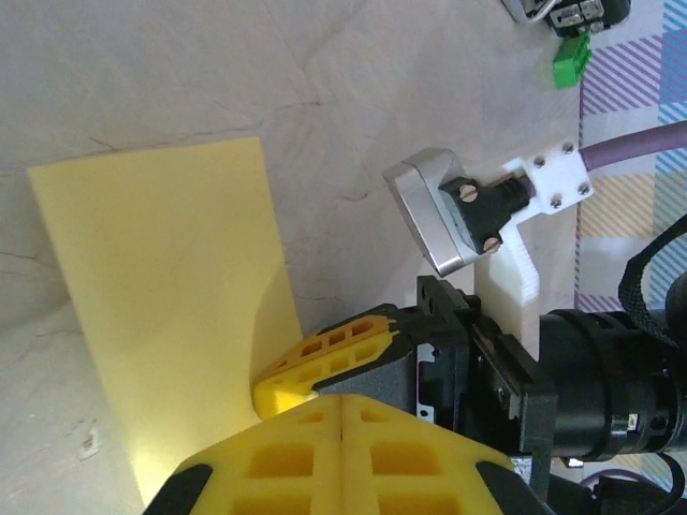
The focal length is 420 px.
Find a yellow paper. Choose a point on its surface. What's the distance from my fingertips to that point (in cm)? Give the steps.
Where the fingertips would meet: at (341, 418), depth ≈ 9.3 cm
Yellow paper: at (165, 236), depth ≈ 14.6 cm
Forward = object depth − fingertip depth = 14.6 − 9.3 = 5.3 cm
Right of the fingertips ≈ -6.0 cm
Down from the fingertips ≈ -4.3 cm
Total distance = √(forward² + right² + down²) = √(5.3² + (-6.0)² + (-4.3)²) = 9.1 cm
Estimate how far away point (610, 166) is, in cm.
58.9
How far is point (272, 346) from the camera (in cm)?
18.4
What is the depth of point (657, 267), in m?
0.57
